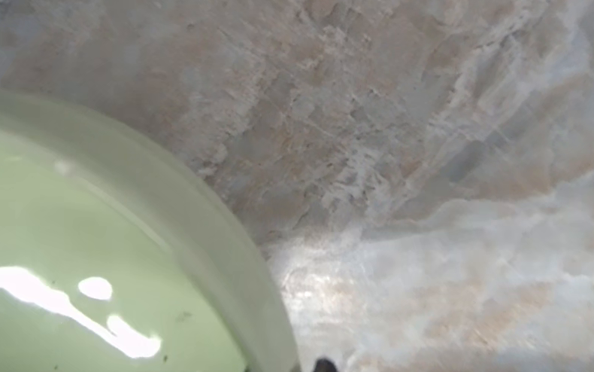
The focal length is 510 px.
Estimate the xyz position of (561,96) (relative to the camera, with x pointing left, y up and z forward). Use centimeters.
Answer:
(-7.0, 2.3, 13.2)

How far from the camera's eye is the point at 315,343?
0.506 feet

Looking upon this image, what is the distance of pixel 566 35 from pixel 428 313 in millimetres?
81

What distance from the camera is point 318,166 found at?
139 millimetres

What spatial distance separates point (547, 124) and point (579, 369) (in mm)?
69

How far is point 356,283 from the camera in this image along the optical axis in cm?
14.9

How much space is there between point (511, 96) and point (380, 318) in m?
0.07

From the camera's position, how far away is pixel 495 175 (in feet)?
0.46

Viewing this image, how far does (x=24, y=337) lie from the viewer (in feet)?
0.41

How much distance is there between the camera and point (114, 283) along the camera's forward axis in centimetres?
12.4

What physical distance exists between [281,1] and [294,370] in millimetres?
82

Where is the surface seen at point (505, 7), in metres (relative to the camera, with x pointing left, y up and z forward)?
(-0.054, 0.044, 0.126)

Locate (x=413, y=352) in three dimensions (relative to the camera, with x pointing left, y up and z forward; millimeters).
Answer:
(-33, -43, 155)

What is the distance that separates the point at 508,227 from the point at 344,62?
6.3cm

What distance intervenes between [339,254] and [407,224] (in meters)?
0.02

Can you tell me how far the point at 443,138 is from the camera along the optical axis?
13.6 cm

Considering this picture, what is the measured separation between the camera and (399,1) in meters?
0.13

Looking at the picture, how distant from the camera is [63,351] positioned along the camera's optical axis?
0.13m
